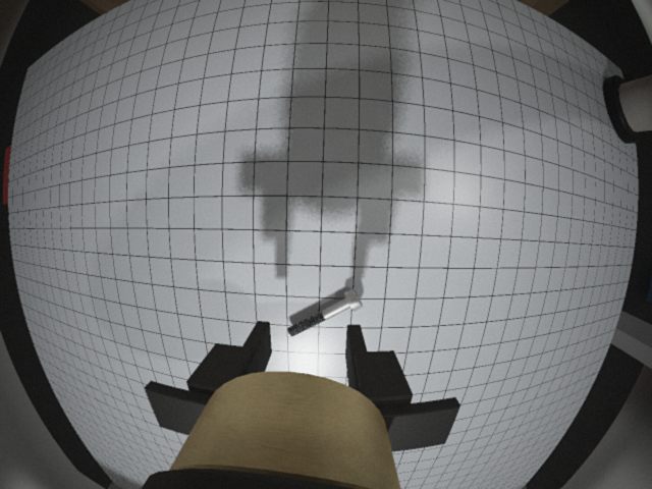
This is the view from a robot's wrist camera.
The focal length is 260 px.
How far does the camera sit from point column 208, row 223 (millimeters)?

Its depth is about 180 mm.

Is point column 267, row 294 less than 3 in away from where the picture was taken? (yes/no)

No.

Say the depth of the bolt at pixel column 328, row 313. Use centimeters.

Depth: 17.7 cm.

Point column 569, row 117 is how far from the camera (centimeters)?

Somewhere near 15.7 cm.

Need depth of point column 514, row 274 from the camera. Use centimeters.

The depth is 18.3 cm.

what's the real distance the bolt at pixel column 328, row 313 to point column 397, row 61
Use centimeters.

Around 19.3 cm.

